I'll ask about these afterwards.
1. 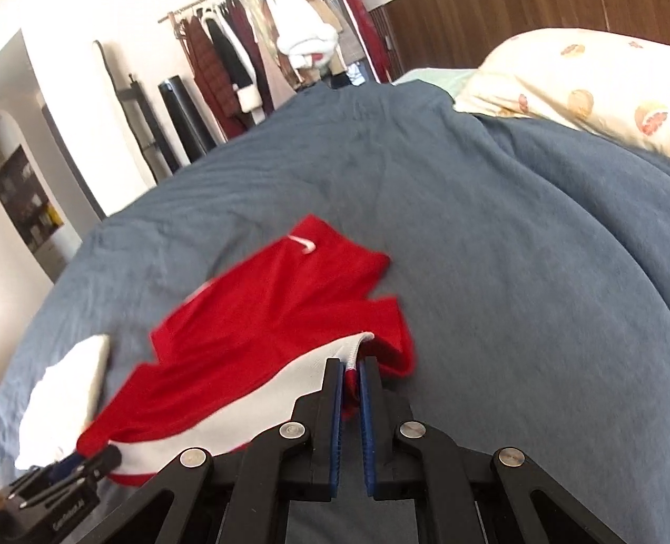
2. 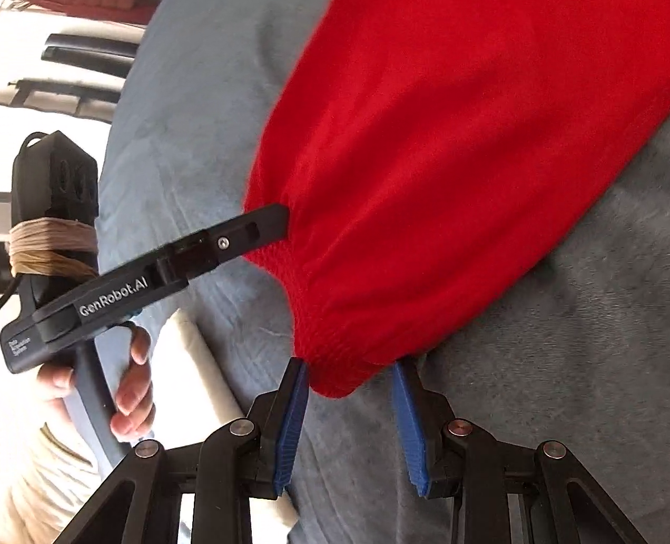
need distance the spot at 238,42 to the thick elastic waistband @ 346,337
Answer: About 0.288 meters, straight-line.
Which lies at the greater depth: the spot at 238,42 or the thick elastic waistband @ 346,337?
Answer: The farther one is the spot at 238,42.
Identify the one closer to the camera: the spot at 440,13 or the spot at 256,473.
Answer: The spot at 256,473, it seems.
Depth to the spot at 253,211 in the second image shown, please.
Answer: Estimated at 0.128 meters.
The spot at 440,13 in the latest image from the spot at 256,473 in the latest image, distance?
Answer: 0.162 meters
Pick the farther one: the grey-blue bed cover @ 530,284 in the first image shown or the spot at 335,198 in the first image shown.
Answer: The more distant is the spot at 335,198 in the first image shown.
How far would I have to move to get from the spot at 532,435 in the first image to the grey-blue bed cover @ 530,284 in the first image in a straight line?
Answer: It's about 0.124 meters.
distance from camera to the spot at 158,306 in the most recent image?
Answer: The spot at 158,306 in the most recent image sits about 0.331 meters away.
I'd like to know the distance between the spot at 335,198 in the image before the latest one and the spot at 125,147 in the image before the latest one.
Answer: 1.870 meters or so.
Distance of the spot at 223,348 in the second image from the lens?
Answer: The depth is 0.224 meters.
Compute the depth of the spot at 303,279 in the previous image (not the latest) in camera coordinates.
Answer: The depth is 0.368 meters.
